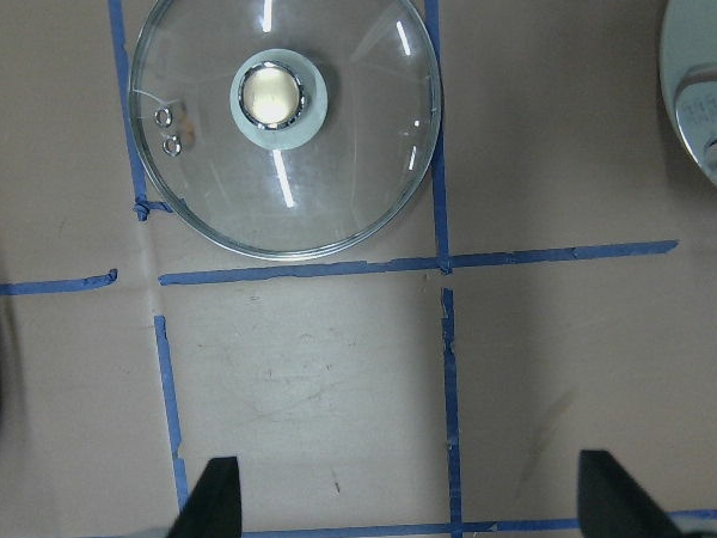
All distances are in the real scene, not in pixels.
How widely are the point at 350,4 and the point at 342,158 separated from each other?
0.114 meters

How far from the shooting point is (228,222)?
0.450 m

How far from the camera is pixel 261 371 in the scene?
0.472 m

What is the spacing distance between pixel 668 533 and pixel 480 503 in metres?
0.408

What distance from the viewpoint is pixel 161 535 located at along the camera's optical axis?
505 millimetres

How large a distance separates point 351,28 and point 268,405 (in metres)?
0.315

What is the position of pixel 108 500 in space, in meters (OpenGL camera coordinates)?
(-0.226, -0.209, -0.501)

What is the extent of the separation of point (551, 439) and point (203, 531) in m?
0.417

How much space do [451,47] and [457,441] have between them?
1.058ft

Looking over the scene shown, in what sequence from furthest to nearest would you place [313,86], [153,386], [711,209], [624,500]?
[153,386] → [711,209] → [313,86] → [624,500]

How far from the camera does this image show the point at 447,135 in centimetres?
43.0

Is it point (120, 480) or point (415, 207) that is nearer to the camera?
point (415, 207)

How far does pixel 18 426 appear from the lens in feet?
1.613

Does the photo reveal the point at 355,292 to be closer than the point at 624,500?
No

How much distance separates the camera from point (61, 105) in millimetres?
439

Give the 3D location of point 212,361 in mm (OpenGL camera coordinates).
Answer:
(-125, -79, -473)

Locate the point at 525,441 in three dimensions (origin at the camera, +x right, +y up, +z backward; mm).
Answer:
(143, -148, -473)

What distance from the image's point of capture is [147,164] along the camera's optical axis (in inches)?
17.27

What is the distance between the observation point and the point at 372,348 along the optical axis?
0.464 m

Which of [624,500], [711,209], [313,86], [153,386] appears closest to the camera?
[624,500]

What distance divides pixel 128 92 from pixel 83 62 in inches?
1.71

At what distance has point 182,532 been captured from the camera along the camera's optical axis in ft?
0.368

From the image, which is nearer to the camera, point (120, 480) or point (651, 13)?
point (651, 13)
